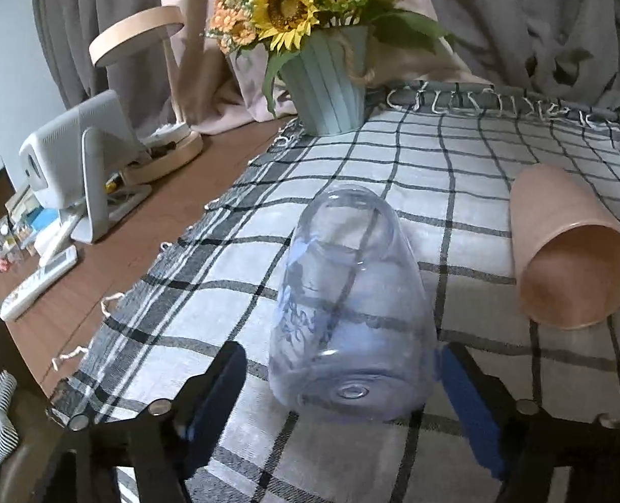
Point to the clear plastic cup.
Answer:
(351, 310)

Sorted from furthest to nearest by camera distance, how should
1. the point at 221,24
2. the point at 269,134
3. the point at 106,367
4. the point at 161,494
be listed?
the point at 269,134 → the point at 221,24 → the point at 106,367 → the point at 161,494

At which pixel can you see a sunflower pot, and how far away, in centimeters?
(331, 92), 38.6 centimeters

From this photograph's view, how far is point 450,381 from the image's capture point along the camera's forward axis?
0.300 feet

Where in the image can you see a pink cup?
(569, 249)

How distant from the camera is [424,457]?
0.11 metres

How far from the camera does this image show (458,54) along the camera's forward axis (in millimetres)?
437

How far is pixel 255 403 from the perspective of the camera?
0.480 ft

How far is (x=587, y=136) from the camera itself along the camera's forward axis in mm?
321

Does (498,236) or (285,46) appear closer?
(498,236)

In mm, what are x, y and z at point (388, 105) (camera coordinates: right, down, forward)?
(130, -254, 483)

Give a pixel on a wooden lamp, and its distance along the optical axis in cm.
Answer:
[143,42], 38.8 cm

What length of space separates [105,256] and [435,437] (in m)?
0.38

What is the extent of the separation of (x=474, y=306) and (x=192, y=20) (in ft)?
2.35

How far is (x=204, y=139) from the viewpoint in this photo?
2.030 ft

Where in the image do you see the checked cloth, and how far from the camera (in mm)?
(447,173), 286 mm

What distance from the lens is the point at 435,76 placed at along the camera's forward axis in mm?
454

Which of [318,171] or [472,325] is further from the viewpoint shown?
[318,171]

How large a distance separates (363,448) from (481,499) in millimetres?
59

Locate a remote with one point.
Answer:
(40, 282)

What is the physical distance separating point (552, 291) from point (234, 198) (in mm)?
297

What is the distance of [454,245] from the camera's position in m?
0.20

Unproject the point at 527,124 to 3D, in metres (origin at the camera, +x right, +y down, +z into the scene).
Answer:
(0.331, -0.206, 0.368)
